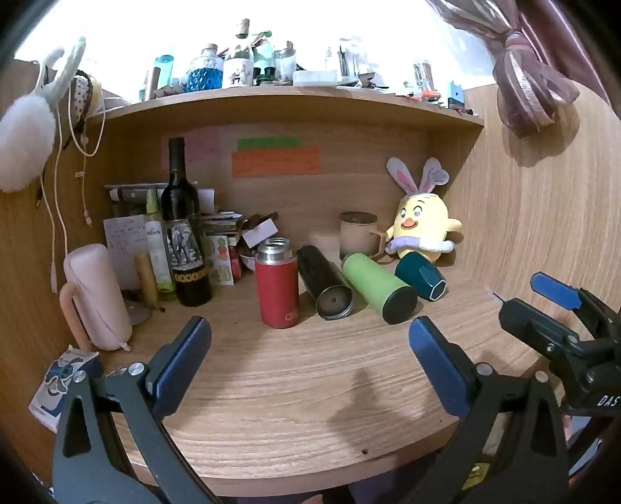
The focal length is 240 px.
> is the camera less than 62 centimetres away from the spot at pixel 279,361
Yes.
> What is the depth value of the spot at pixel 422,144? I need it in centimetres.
Looks like 57.0 centimetres.
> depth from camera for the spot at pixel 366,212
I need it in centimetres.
61.1 centimetres, roughly.
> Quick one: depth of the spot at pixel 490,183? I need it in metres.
0.385 metres, roughly.
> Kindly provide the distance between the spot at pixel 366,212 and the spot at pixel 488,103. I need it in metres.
0.425 metres
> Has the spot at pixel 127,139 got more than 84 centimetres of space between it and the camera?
No.
